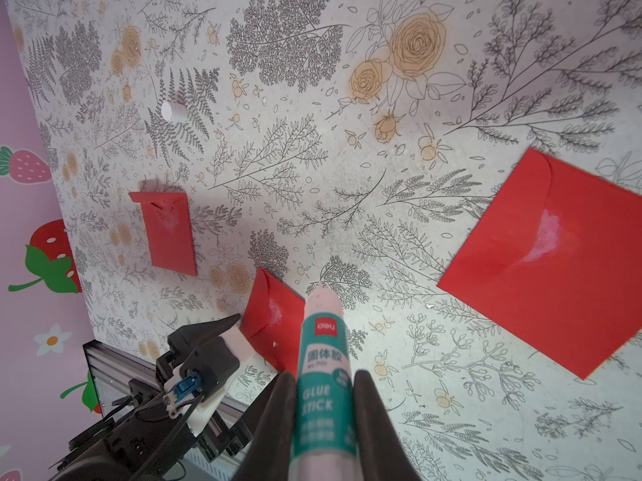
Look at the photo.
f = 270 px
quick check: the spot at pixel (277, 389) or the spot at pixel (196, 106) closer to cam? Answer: The spot at pixel (277, 389) is closest.
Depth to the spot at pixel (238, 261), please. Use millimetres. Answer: Around 340 millimetres.
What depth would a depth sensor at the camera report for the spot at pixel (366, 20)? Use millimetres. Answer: Its depth is about 209 millimetres.
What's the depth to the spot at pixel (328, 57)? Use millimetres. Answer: The depth is 230 millimetres.
